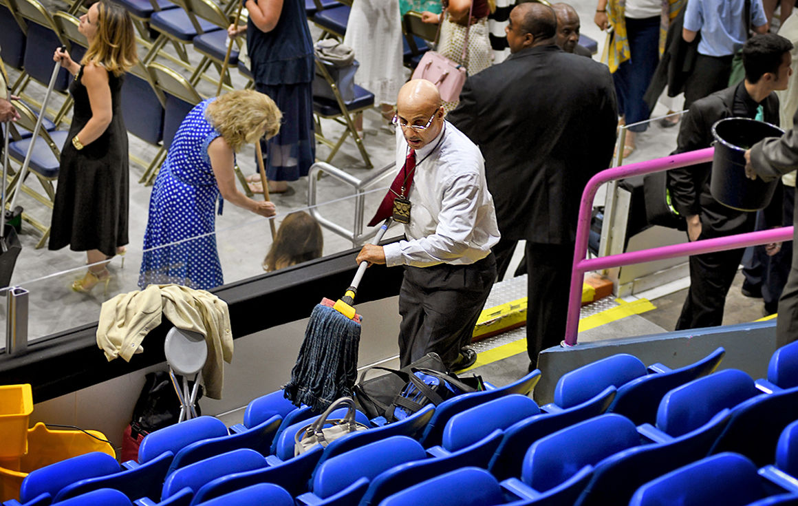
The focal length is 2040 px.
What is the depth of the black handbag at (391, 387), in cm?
768.4
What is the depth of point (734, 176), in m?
7.449
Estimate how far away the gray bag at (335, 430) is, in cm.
678.5
